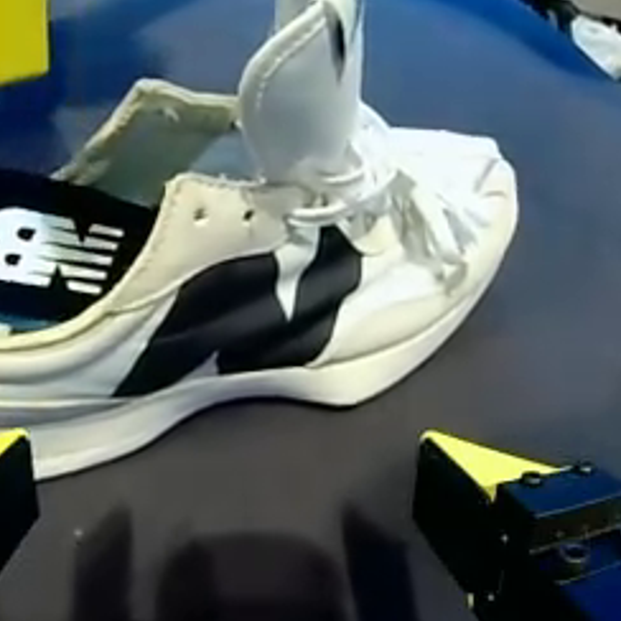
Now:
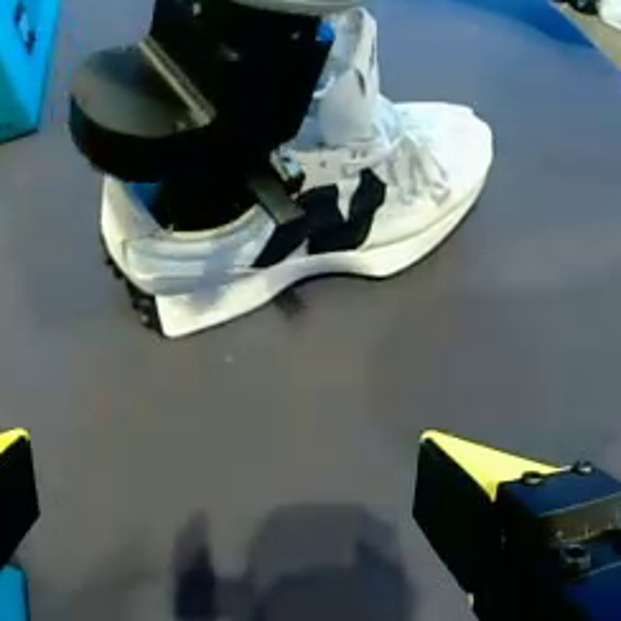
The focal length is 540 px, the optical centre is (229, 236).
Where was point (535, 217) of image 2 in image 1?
[575, 302]
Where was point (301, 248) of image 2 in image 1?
[211, 363]
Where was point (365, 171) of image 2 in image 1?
[327, 231]
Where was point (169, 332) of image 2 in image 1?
out of view
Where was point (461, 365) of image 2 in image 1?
hidden
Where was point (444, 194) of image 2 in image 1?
[456, 273]
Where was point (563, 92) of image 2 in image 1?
[588, 129]
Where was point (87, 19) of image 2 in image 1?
out of view
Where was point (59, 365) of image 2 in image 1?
out of view
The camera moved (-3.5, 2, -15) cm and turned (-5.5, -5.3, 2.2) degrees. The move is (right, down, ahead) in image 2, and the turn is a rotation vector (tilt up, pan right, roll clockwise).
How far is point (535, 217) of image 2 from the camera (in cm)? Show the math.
In image 1: (575, 302)
Lens distortion: too large to triangulate
Estimated depth ≈ 37.7 cm
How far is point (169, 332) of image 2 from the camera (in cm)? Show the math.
In image 1: out of view, so can't triangulate
Estimated depth ≈ 35.8 cm
